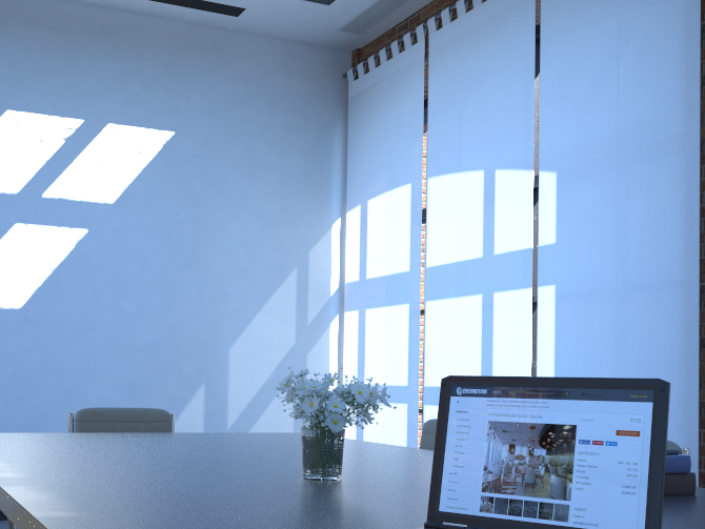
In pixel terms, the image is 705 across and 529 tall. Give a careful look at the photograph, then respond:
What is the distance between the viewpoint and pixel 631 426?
4.74 ft

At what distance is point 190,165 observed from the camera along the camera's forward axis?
7.62 metres

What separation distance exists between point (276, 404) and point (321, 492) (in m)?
5.60

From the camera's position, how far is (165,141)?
753 cm

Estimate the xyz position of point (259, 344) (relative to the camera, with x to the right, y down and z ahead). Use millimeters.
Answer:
(-776, 666, 7726)

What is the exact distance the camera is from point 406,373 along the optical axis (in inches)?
277

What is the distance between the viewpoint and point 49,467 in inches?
103

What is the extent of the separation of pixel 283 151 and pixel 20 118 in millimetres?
2179

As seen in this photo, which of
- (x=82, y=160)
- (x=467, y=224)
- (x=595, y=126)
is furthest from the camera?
(x=82, y=160)

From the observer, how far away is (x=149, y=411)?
4.75 metres

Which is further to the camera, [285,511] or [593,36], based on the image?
[593,36]

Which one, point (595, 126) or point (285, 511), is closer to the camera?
point (285, 511)

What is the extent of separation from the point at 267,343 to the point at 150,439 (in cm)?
377

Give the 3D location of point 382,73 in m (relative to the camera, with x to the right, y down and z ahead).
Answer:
(0.23, -1.54, 7.75)

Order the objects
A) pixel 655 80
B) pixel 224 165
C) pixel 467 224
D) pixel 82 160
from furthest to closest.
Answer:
pixel 224 165 → pixel 82 160 → pixel 467 224 → pixel 655 80

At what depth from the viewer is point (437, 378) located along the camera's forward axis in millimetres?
6674

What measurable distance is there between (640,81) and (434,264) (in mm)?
2115

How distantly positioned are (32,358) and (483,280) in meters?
3.38

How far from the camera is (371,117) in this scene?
7.85m

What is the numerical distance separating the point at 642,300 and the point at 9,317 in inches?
175

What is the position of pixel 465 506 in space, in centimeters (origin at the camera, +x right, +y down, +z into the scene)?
(19, 41, 156)

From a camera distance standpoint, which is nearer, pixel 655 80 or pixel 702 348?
pixel 702 348

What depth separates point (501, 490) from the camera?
1533 mm
